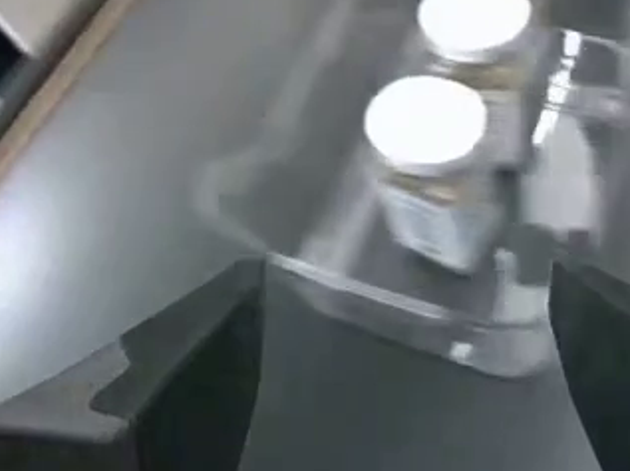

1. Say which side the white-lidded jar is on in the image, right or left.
right
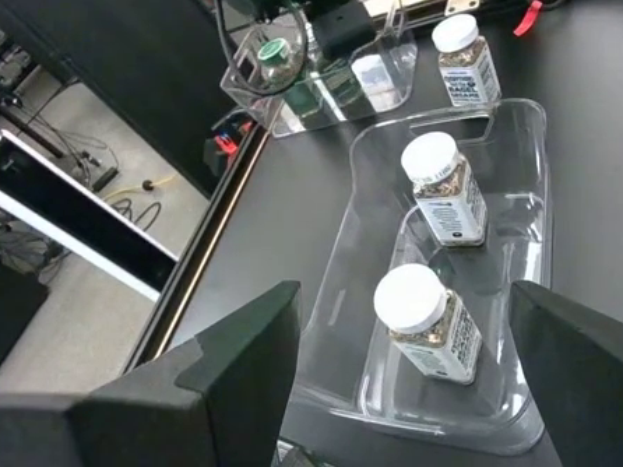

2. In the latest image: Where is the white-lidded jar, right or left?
right
